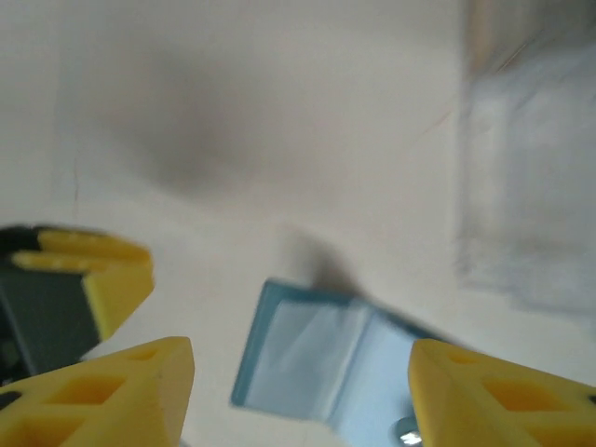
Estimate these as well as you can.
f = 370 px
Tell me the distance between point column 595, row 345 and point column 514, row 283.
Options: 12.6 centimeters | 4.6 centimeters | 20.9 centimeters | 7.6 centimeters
4.6 centimeters
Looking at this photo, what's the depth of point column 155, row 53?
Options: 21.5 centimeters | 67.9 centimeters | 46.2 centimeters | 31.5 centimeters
31.5 centimeters
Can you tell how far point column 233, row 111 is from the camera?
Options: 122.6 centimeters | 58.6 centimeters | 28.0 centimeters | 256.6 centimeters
28.0 centimeters
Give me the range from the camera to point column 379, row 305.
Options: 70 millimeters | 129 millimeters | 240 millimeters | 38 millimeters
240 millimeters
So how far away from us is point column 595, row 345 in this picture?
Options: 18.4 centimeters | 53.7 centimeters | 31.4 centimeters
18.4 centimeters
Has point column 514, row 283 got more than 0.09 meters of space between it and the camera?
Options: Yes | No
Yes
